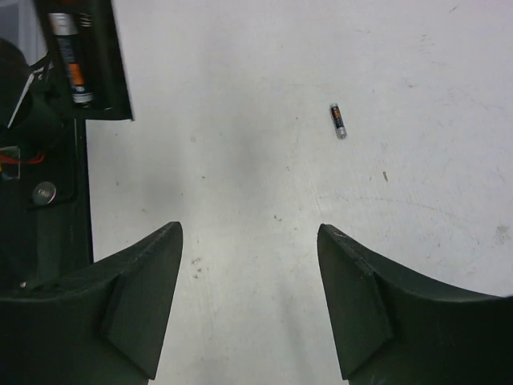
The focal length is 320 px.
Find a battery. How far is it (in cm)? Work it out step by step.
Position in the image: (341, 131)
Opposite edges: (332, 104), (343, 138)
Span in the image = sqrt((343 - 332)**2 + (138 - 104)**2) = 36 px
True span ~ 4.4 cm
Depth = focal length * true span / span in the image = 320 * 4.4 / 36 = 39.1 cm
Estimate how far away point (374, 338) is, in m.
0.08
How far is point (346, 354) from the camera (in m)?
0.10
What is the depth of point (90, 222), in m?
0.38
